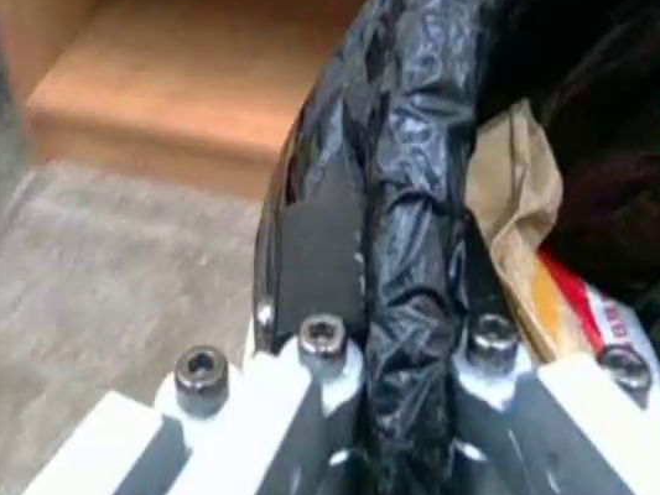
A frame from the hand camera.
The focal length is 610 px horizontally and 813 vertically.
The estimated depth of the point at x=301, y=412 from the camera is 9 cm.
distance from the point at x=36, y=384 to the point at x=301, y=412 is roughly 50 cm
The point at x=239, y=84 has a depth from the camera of 65 cm.
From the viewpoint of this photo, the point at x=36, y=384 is 51 cm away.
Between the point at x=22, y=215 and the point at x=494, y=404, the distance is 63 cm.
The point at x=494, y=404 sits 9 cm from the camera.
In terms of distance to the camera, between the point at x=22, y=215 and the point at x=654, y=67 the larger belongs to the point at x=22, y=215.
